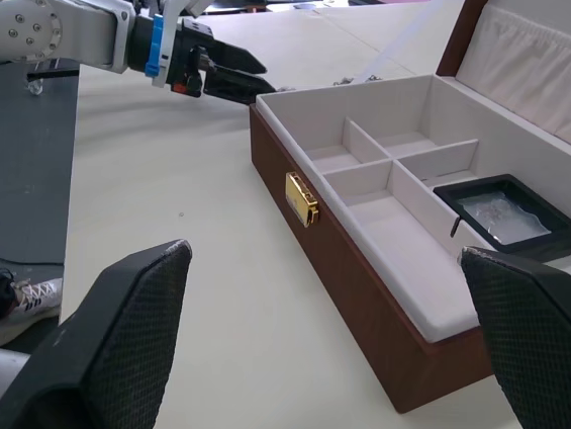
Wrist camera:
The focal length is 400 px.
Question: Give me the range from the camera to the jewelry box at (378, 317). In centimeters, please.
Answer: 17 centimeters

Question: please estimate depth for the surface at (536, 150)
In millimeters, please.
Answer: 258 millimeters

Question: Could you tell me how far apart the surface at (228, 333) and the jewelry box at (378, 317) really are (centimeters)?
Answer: 8 centimeters

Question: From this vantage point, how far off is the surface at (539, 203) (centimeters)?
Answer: 25 centimeters

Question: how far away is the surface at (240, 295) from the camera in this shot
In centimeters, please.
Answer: 23 centimeters

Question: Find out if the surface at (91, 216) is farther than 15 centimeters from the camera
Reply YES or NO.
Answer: YES

